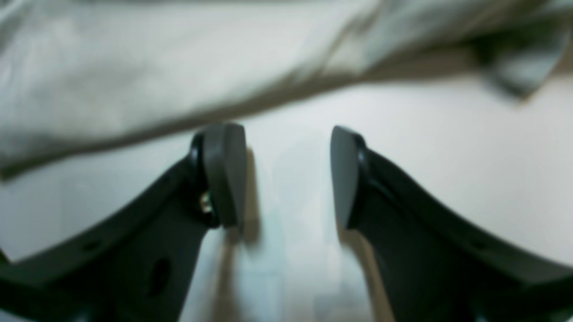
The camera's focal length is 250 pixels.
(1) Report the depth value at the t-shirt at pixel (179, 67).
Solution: 120 millimetres
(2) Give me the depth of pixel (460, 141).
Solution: 106 millimetres
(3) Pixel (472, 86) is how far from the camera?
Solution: 106 millimetres
